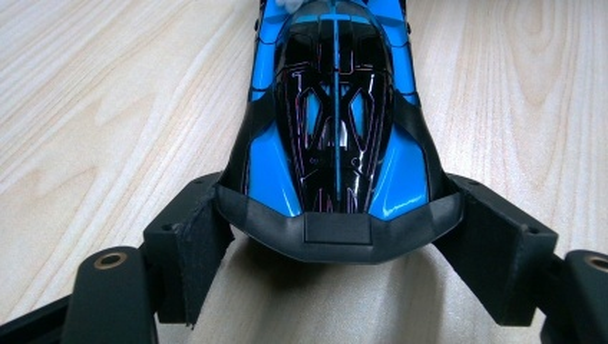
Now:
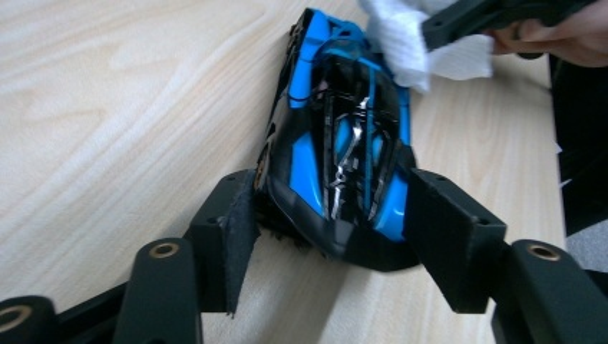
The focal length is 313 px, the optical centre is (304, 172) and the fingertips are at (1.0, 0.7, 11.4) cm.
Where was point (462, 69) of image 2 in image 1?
out of view
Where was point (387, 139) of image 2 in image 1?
[370, 97]
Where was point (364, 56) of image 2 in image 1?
[333, 11]
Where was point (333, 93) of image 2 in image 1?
[291, 69]
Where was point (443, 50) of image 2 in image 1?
out of view
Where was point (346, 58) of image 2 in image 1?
[307, 22]
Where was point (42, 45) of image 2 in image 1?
[40, 125]
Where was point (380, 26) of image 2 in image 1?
out of view
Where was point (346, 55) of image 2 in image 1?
[308, 18]
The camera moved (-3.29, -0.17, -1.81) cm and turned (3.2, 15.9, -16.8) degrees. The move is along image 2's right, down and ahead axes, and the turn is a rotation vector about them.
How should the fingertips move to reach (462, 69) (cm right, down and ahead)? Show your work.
Same point in image 1: out of view, so can't triangulate
Depth: about 15.6 cm
Right of the camera = (x - centre x) * depth / focal length = (462 - 304) * 15.6 / 313 = 7.9 cm
Down from the camera = (y - centre y) * depth / focal length = (69 - 172) * 15.6 / 313 = -5.1 cm
Offset = (right, down, depth) - fingertips = (7.9, -5.1, 15.6) - (1.0, 0.7, 11.4) = (6.9, -5.8, 4.2) cm
Between the fingers? no
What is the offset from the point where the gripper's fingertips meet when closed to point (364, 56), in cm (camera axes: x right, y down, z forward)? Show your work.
Same point in image 1: (333, 11)
Lens distortion: small
Corrected for the turn = (333, 11) rotated by (-3.2, -15.9, 16.8) degrees = (289, 36)
Shift in x = 289 - 364 = -75 px
Pixels from centre = 289 - 304 = -15 px
Depth = (focal length * move right - pixels from centre * move ahead) / shift = (313 * (-3.29) - (-15) * (-1.81)) / (-75) = (-1029.77 - 27.15) / (-75) = -1056.92 / (-75) = 14.1 cm
Right of the camera = (x - centre x) * depth / focal length = (364 - 304) * 14.1 / 313 = 2.7 cm
Down from the camera = (y - centre y) * depth / focal length = (56 - 172) * 14.1 / 313 = -5.2 cm
Offset = (right, down, depth) - fingertips = (2.7, -5.2, 14.1) - (1.0, 0.7, 11.4) = (1.7, -5.9, 2.7) cm
Between the fingers? no
